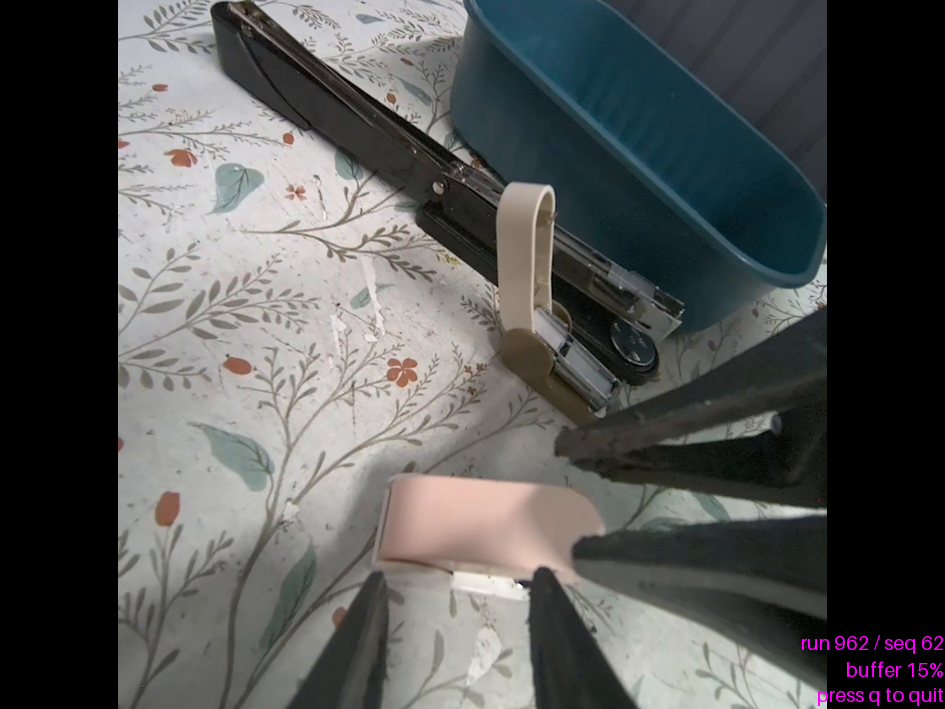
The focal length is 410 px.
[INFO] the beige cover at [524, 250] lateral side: Right
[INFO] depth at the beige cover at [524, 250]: 6.1 inches
